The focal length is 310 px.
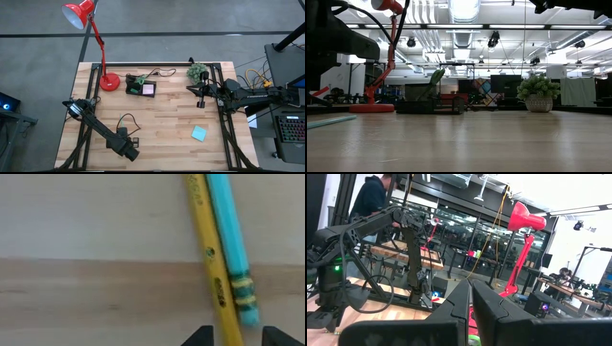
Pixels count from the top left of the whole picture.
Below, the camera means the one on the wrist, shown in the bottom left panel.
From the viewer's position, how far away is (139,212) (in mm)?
120

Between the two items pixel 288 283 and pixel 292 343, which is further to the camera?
pixel 288 283

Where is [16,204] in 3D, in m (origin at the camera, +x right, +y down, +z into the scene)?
(-0.051, -0.021, 0.133)

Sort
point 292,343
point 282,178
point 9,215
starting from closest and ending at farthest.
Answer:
1. point 292,343
2. point 282,178
3. point 9,215

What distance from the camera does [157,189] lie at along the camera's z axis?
0.383ft

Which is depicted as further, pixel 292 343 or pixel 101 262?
pixel 101 262

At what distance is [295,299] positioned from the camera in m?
0.108

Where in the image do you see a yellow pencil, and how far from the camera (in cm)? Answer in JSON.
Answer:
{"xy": [205, 234], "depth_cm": 11.1}

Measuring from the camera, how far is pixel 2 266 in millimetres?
139

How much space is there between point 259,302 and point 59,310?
81 millimetres

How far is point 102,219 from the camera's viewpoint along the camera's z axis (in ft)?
0.408

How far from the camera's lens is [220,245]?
0.364ft

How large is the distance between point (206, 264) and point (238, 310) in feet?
0.068

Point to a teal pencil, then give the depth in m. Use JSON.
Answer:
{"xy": [221, 205], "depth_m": 0.108}

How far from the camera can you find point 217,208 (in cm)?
10.9

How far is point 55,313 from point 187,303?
0.056 meters

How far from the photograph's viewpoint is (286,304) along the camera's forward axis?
0.109m

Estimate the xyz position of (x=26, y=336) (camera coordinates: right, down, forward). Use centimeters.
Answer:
(-5.2, 3.2, 14.1)

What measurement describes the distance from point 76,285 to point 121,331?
0.085 ft
